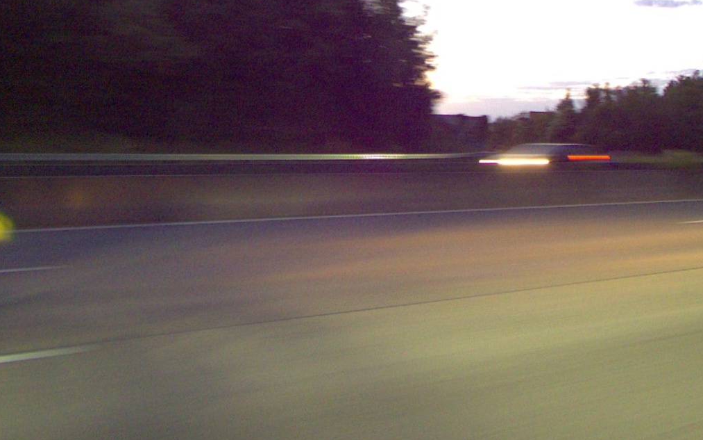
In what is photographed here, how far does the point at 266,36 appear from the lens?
4528 cm

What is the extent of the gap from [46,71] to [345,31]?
18727 millimetres

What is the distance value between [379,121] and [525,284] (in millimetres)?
43262

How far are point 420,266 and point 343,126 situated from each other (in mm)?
40219

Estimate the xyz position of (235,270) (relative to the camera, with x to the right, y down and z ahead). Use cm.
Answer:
(-132, 54, 815)

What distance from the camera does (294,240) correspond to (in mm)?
10453

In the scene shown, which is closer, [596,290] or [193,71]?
[596,290]

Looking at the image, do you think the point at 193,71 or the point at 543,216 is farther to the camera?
the point at 193,71

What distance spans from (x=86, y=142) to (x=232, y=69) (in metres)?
9.20

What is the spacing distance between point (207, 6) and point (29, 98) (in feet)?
36.3

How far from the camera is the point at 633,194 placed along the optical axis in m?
18.2

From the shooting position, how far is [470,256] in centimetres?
919

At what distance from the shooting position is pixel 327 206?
46.8ft

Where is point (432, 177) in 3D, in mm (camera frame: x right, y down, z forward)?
(1872, -936, 15495)

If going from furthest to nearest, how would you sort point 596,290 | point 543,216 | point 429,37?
point 429,37 → point 543,216 → point 596,290

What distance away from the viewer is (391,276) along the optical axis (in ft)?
25.5

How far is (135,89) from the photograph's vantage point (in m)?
38.7

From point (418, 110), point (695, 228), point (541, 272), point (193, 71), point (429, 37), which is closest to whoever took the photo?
point (541, 272)

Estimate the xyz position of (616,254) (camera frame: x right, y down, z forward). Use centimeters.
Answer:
(364, 46, 919)

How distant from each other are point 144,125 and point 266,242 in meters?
30.7

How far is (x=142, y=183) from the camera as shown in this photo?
12.8 metres

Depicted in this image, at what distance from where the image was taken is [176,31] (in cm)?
3816
